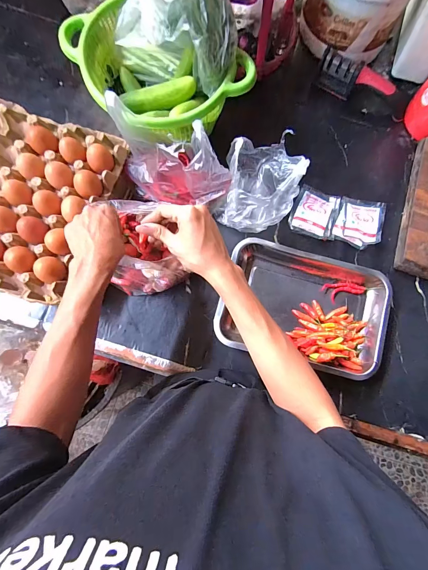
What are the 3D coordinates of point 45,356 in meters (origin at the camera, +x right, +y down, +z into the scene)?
(-0.196, 0.087, 0.363)

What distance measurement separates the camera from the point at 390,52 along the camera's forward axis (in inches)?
27.41

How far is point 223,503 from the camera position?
0.192 metres

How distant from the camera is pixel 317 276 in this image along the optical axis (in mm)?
556

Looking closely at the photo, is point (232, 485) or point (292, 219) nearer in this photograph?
point (232, 485)

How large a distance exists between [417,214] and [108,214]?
564 mm

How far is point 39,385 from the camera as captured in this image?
0.348 metres

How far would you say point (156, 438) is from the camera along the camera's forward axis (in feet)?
0.844

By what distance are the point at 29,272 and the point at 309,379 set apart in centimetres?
43.7

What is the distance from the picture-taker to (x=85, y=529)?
0.538 ft

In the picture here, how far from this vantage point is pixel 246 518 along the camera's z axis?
0.607 ft

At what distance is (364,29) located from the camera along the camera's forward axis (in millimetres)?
582

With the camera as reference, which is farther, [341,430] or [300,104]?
[300,104]

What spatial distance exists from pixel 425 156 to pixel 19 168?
29.34 inches

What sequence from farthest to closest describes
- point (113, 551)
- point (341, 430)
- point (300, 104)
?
point (300, 104) > point (341, 430) > point (113, 551)

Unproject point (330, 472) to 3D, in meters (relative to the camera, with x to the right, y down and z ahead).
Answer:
(0.101, 0.161, 0.229)

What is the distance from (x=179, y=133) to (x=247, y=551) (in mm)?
558

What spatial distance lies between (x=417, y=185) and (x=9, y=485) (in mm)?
754

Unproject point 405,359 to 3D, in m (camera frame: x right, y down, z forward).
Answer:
(0.369, 0.145, 0.516)

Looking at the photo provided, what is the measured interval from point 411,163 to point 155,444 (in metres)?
0.712

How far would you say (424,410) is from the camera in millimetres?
493

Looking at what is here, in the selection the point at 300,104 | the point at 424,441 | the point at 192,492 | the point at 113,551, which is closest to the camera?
the point at 113,551

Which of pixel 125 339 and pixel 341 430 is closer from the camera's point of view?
pixel 341 430
